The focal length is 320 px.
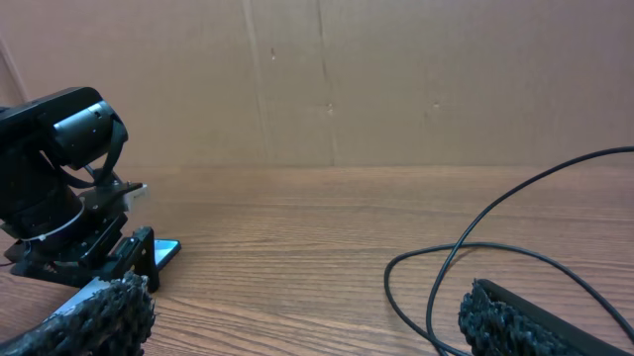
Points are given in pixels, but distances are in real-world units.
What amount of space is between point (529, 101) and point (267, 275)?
0.490 meters

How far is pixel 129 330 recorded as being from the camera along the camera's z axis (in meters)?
0.083

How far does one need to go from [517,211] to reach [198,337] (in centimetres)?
42.3

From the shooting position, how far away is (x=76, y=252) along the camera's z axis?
0.308 m

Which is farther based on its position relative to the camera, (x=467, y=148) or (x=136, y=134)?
(x=136, y=134)

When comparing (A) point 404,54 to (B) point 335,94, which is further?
(B) point 335,94

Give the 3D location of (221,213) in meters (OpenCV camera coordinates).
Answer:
(-0.156, 0.062, 0.540)

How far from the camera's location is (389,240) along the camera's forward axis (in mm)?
414

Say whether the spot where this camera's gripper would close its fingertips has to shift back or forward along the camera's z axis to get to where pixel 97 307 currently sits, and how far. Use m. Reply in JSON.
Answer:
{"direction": "back", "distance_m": 0.023}

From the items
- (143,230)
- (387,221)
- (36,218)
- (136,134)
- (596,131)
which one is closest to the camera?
(36,218)

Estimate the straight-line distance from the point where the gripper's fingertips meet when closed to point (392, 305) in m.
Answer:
0.253

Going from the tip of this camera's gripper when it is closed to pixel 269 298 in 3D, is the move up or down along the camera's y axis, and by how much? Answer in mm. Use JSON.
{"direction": "down", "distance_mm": 98}

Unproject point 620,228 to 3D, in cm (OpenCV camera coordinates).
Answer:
(36.1, 6.2, 37.5)

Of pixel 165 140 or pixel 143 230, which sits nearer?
pixel 143 230

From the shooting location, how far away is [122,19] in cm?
66.5

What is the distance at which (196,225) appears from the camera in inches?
20.05

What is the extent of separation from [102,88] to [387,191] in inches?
27.47

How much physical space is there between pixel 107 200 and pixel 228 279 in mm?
162

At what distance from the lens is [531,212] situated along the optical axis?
0.428m

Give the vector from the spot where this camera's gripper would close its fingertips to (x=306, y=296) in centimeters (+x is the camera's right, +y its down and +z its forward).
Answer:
(-0.8, 9.4, 25.0)

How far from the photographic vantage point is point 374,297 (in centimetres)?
33.2

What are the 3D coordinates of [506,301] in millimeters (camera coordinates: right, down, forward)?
(48, 31, 79)

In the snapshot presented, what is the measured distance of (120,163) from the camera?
83.3 cm

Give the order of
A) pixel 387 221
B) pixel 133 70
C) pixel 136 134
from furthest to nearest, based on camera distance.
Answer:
pixel 136 134 > pixel 133 70 > pixel 387 221

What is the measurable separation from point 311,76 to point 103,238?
43.0cm

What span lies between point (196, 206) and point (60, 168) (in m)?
0.274

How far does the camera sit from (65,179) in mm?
317
